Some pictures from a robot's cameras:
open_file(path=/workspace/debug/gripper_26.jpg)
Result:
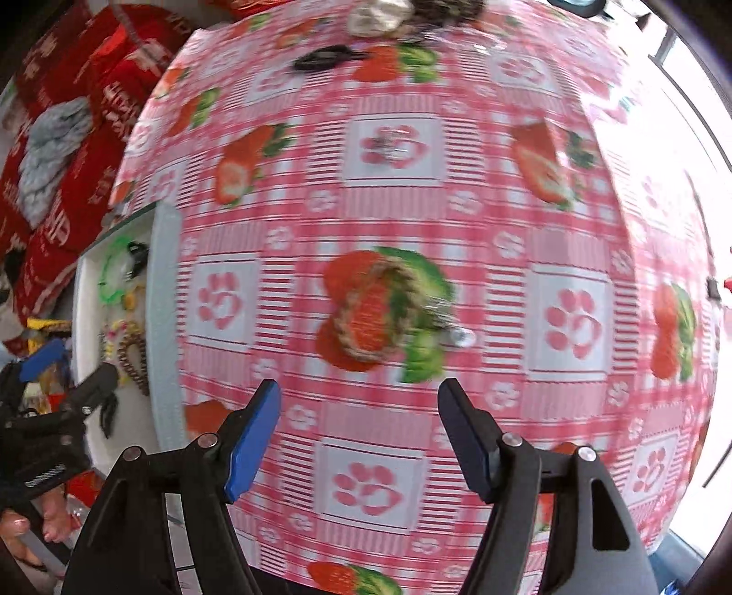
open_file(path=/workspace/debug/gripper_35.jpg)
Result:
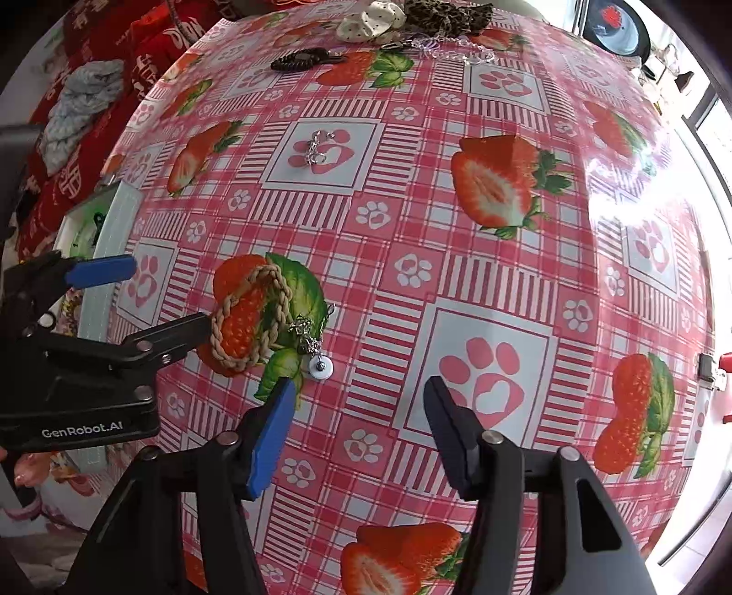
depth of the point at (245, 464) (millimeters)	65
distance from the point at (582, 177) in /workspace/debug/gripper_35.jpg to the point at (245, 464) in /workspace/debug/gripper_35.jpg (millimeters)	241
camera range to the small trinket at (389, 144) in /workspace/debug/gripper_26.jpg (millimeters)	182
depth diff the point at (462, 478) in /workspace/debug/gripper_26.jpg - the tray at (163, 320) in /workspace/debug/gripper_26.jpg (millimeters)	-42
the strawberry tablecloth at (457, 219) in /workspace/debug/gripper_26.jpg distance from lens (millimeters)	167
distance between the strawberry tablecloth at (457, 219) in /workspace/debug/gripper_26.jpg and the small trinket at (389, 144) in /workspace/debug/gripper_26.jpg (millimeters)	79
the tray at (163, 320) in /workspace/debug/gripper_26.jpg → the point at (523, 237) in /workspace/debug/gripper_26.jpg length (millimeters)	278
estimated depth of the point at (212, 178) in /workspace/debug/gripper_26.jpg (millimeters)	219
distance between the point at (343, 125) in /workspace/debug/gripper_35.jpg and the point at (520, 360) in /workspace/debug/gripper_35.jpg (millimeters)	192
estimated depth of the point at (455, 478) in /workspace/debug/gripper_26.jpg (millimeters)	153
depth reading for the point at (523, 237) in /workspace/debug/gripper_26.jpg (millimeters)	156
